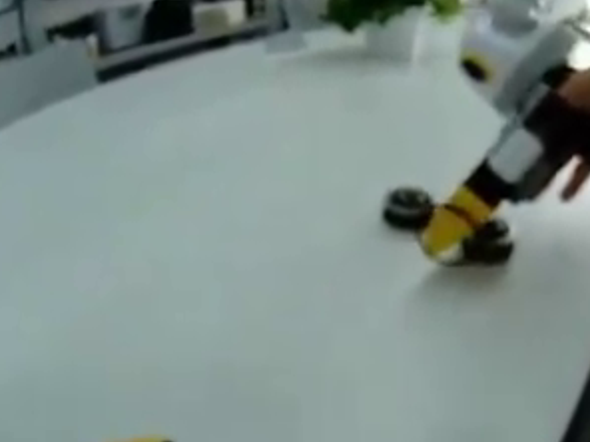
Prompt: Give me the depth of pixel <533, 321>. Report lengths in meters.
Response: 0.228 m

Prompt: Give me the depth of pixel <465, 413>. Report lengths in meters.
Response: 0.185 m

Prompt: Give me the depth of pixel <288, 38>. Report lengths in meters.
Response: 1.154 m

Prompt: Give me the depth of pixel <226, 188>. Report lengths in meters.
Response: 0.418 m

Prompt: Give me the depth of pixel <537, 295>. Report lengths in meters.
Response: 0.246 m

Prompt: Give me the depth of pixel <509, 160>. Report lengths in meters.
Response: 0.225 m

